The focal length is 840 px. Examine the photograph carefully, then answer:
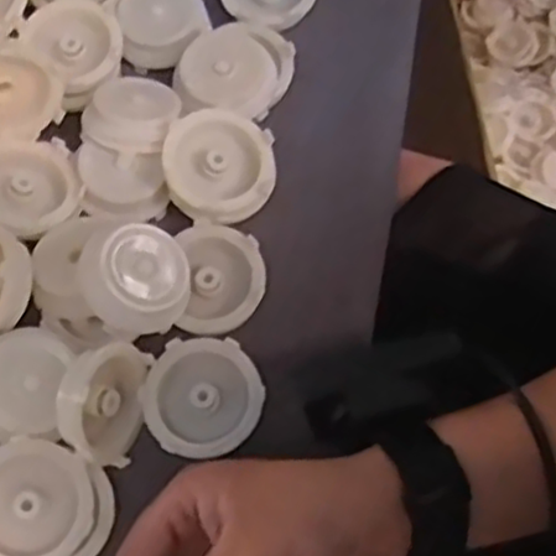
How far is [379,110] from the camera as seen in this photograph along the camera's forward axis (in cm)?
45.1

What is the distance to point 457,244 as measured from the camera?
0.59 meters

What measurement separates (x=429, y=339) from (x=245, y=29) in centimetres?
20.1

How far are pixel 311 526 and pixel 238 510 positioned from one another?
0.03m

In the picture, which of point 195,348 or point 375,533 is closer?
point 375,533

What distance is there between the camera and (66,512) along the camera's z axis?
35.7 centimetres

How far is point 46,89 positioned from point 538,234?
0.36 m

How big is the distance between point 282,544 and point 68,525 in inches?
4.17

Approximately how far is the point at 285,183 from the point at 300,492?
19.0 cm

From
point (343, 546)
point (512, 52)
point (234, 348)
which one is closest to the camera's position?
point (343, 546)

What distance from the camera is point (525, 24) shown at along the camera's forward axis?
107.7 centimetres

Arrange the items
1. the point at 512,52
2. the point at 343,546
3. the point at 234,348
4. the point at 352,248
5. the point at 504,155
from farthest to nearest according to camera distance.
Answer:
1. the point at 512,52
2. the point at 504,155
3. the point at 352,248
4. the point at 234,348
5. the point at 343,546

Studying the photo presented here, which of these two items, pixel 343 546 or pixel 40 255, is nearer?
pixel 343 546

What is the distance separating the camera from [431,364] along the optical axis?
1.133ft

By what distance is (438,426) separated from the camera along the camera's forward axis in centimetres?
33.8

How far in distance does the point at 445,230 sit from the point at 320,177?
0.574 ft

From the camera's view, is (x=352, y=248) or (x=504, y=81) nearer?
(x=352, y=248)

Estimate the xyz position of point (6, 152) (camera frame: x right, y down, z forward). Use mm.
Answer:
(-136, -63, 413)

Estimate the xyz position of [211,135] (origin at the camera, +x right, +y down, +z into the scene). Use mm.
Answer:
(-34, -72, 420)

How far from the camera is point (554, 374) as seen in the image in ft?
1.18

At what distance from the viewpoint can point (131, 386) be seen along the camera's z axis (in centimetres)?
39.0

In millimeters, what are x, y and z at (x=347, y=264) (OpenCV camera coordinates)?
(35, -7, 433)

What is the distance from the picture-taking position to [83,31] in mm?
446
